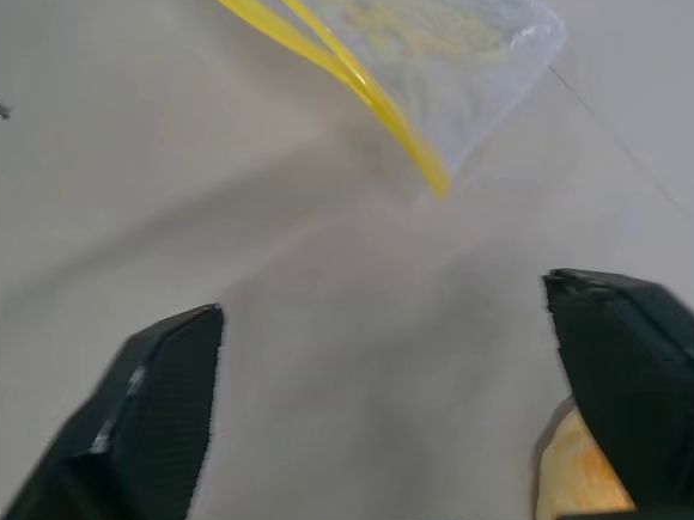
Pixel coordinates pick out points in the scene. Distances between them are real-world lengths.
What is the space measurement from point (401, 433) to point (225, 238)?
7.4 cm

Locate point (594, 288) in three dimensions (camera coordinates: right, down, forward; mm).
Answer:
(42, 5, 80)

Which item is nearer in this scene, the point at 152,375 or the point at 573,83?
the point at 152,375

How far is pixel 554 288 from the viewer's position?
9.6 centimetres

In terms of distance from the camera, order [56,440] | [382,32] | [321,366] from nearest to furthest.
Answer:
[56,440] < [321,366] < [382,32]

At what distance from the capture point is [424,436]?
12.9 cm

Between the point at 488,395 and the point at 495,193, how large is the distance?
0.07 metres

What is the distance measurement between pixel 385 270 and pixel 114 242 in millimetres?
78

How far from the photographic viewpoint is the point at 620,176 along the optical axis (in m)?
0.18

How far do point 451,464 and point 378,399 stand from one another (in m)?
0.03

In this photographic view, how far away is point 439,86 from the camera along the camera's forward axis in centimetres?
17.0

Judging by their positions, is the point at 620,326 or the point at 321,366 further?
the point at 321,366

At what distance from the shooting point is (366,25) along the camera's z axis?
6.72 inches

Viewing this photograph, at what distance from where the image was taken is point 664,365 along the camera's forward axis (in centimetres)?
6.3

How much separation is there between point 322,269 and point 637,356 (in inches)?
3.51

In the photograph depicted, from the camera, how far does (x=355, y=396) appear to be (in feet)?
0.42

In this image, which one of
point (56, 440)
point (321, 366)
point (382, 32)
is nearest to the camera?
point (56, 440)

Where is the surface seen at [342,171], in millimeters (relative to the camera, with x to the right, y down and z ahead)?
(-1, -29, 153)

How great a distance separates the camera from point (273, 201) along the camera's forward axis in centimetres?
14.5

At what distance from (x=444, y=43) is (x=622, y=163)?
3.21 inches

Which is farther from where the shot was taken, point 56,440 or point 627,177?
point 627,177

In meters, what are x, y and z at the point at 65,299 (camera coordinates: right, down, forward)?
(-0.073, 0.010, 0.121)

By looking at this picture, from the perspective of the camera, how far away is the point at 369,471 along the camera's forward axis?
0.12m
